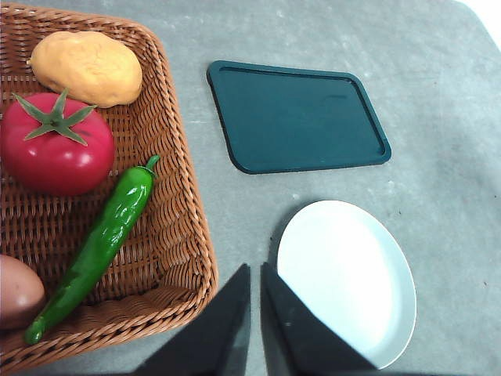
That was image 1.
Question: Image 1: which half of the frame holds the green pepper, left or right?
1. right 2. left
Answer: 2. left

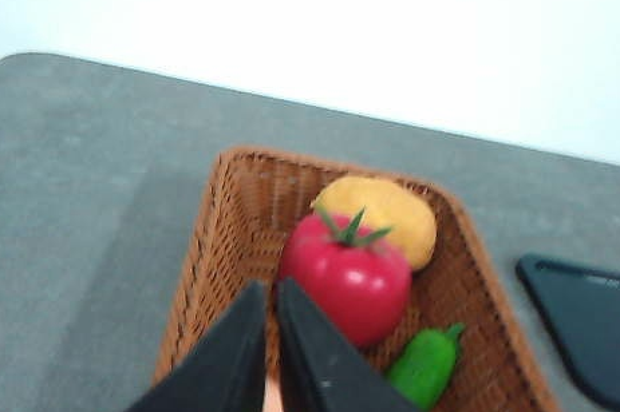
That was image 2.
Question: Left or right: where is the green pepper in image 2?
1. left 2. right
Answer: 2. right

